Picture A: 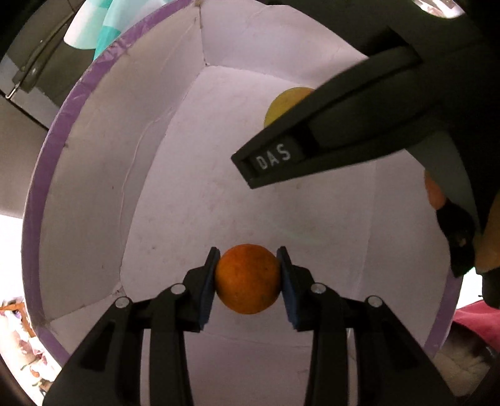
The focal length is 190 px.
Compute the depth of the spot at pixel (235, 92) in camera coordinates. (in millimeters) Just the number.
195
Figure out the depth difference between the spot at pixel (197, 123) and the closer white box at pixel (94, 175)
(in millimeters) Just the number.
83
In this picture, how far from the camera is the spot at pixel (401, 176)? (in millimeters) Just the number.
148
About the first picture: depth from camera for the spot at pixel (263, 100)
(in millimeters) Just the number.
195
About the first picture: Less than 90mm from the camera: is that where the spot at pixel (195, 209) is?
nope
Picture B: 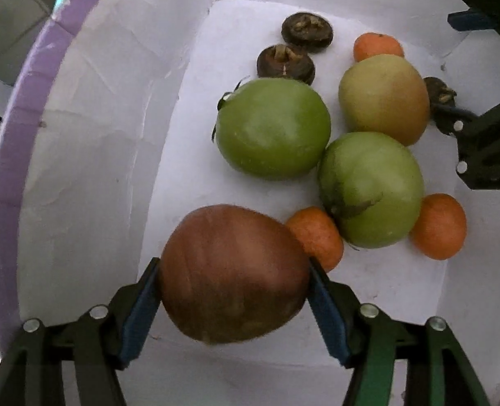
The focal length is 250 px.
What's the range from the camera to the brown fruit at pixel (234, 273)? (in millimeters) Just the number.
86
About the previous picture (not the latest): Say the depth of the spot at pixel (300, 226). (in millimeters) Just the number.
174
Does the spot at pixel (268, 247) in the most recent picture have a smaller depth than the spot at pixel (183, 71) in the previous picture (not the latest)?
yep
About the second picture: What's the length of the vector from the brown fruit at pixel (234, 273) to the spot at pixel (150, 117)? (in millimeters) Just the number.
112
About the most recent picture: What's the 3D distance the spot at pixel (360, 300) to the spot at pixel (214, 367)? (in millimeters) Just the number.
111
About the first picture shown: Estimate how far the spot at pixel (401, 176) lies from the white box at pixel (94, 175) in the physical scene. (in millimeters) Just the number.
266
